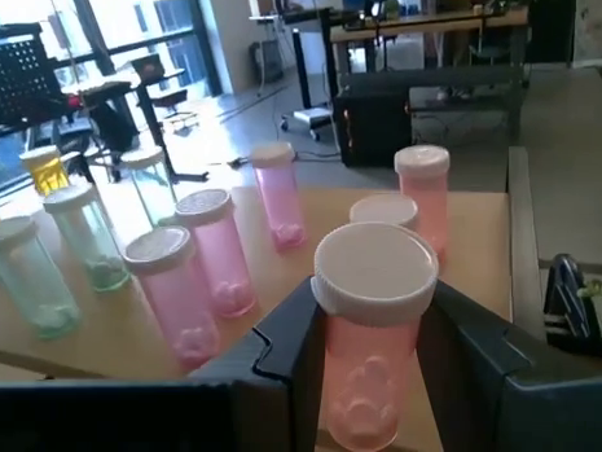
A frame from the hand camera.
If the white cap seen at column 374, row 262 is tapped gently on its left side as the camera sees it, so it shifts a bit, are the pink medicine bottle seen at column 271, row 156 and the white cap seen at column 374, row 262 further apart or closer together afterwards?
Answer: further apart
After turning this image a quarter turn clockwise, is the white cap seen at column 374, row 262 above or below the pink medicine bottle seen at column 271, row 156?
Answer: below
